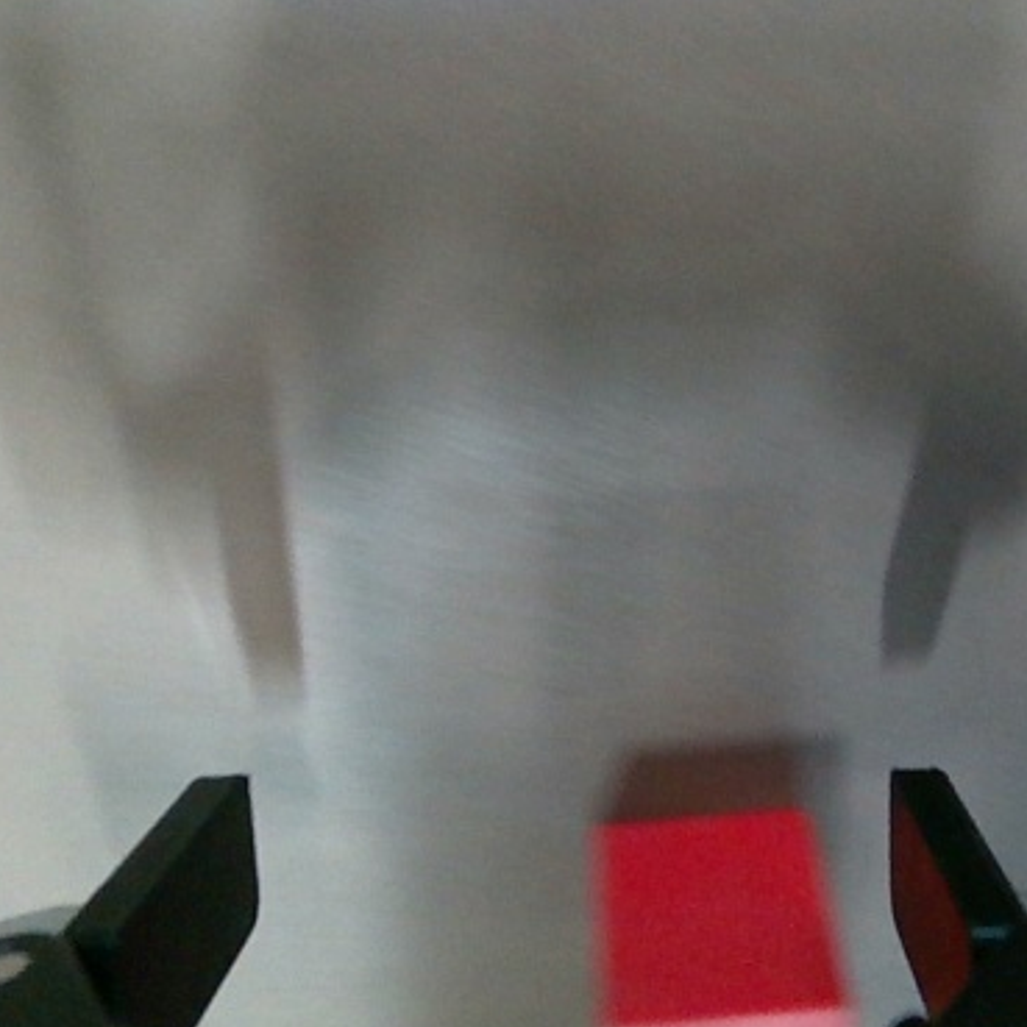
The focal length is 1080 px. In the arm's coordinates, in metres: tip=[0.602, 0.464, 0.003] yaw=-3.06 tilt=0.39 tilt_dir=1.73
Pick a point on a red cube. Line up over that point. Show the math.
Red cube: at (708, 925)
Spot straight below the gripper: (574, 752)
Gap right in the picture ≈ 0.020 m
Gap up in the picture ≈ -0.016 m
Picture right, in the arm's axes = (cos(yaw), sin(yaw)) = (cos(-3.06), sin(-3.06)) = (-0.997, -0.082)
Picture up, in the arm's axes = (-sin(yaw), cos(yaw)) = (0.082, -0.997)
Move = gap right × picture right + gap up × picture up = 0.020 × (-0.997, -0.082) + (-0.016) × (0.082, -0.997) = (-0.021, 0.014) m
Target = tip + move = (0.602, 0.464) + (-0.021, 0.014) = (0.581, 0.478) m
Distance to move = √((-0.021)² + 0.014²) = 0.025 m
Lined up before the move (within 0.02 m)? 0.025 ≥ 0.02, so no
